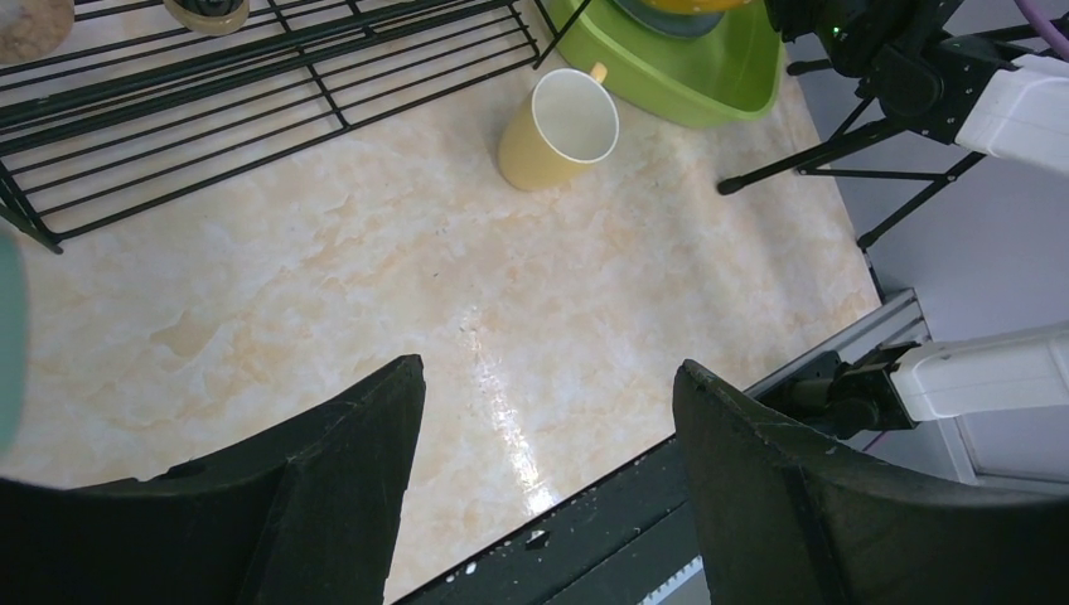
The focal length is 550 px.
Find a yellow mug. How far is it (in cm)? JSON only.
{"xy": [566, 122], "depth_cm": 48.9}
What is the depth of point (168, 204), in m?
0.388
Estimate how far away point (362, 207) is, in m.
0.452
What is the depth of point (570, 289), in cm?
53.0
